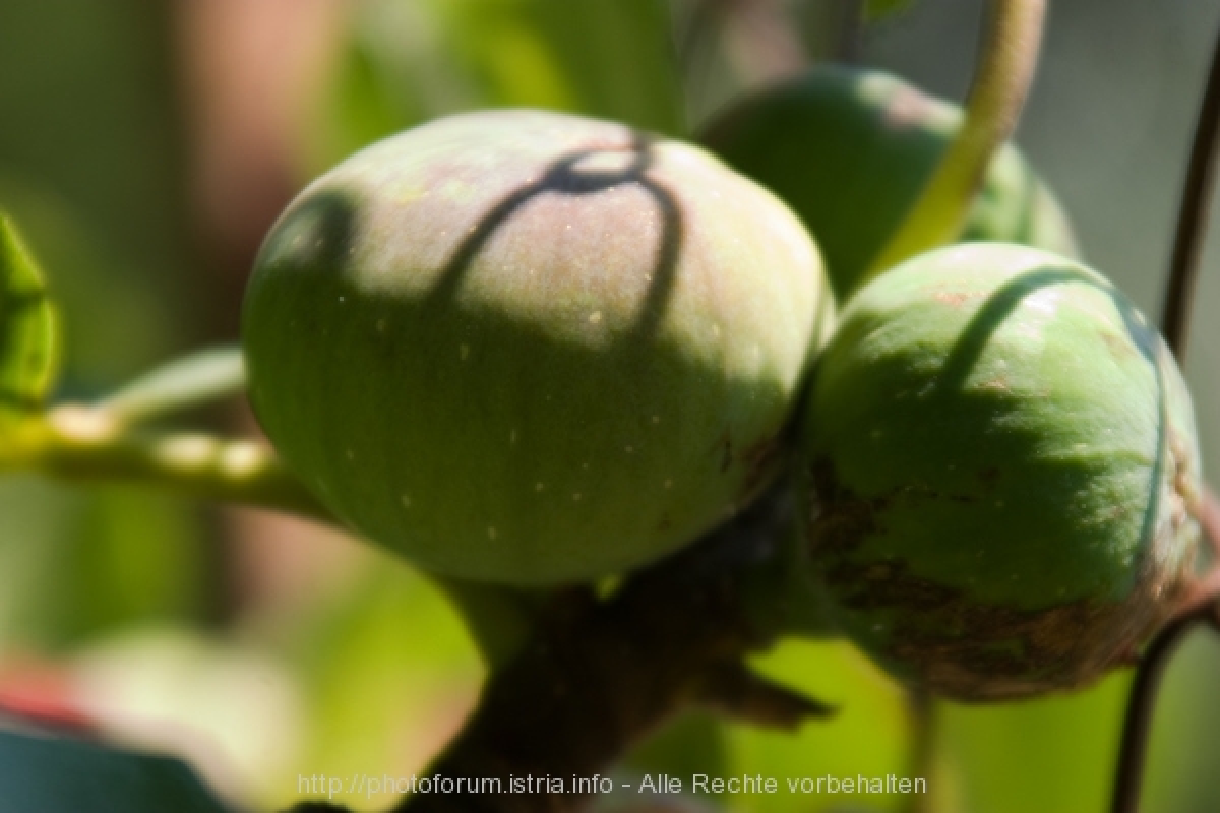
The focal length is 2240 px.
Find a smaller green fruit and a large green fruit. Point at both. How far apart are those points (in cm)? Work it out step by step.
Smaller green fruit: at (999, 472), depth ≈ 17.1 cm
Large green fruit: at (533, 342), depth ≈ 16.9 cm
Gap in the image plane ≈ 3.7 cm
Depth gap = 17.1 - 16.9 = 0.2 cm
Total distance = √(gap in the image plane² + depth gap²) = √(3.7² + 0.2²) = 3.7 cm
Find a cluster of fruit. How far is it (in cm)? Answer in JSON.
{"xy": [733, 377], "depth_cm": 17.5}
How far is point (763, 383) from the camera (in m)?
0.179
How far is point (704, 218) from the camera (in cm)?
17.8
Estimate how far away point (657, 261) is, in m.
0.174
